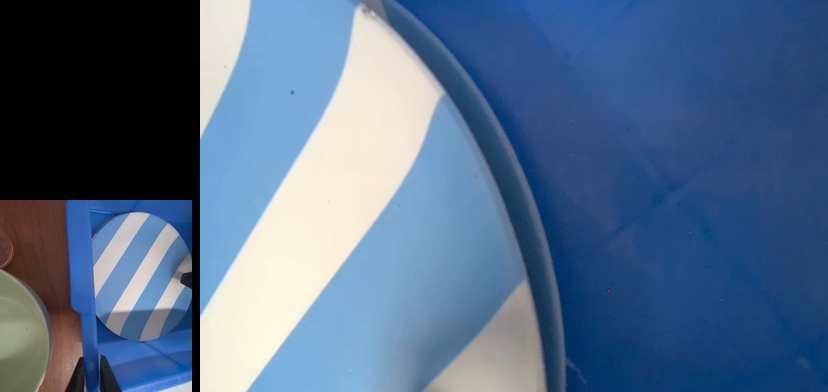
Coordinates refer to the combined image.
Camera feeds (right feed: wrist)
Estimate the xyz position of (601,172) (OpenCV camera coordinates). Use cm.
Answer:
(1.9, -0.5, 10.8)

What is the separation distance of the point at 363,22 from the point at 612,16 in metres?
0.06

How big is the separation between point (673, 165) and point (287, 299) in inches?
4.15

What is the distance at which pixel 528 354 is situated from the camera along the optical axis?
93 mm

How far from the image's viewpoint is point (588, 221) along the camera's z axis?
110mm

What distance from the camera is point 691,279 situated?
104 millimetres

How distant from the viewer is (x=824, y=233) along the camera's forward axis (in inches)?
3.83

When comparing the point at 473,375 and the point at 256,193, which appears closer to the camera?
the point at 473,375

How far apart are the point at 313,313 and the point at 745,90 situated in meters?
0.11

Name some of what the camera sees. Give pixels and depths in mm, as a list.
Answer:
- blue-white striped plate (289, 261): 120 mm

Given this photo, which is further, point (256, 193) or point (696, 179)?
point (256, 193)

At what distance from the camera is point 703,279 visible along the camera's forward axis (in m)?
0.10

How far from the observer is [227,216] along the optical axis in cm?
12.8

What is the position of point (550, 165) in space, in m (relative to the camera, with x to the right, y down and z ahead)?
(0.007, -0.006, 0.112)

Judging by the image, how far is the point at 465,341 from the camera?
0.330ft

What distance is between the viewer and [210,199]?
13.0 cm
